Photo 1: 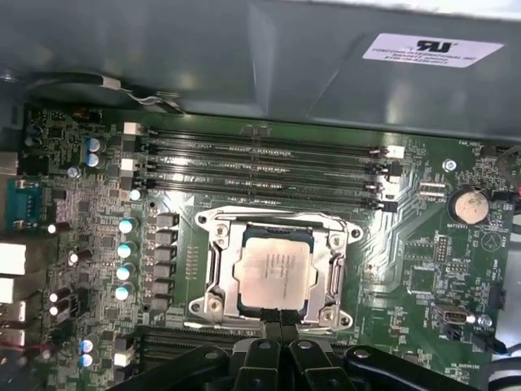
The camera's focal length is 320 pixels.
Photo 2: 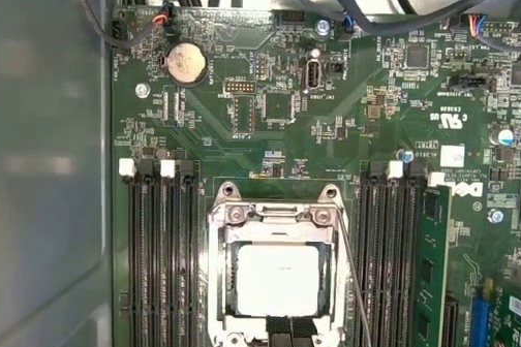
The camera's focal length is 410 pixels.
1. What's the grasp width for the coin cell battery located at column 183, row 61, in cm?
2.0
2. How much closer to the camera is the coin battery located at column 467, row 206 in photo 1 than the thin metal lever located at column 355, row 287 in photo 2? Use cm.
3.7
